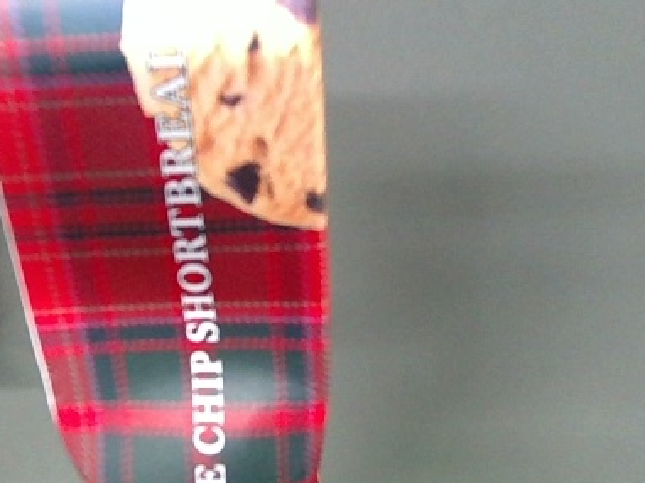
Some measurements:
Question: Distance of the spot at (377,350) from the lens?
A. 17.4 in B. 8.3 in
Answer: A. 17.4 in

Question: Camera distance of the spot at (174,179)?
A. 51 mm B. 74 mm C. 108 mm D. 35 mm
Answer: B. 74 mm

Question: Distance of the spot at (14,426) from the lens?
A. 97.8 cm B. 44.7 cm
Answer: B. 44.7 cm

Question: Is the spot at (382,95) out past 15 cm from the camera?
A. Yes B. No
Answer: A. Yes

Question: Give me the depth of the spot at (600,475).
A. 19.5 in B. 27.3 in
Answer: A. 19.5 in

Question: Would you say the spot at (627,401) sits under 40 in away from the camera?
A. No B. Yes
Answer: B. Yes

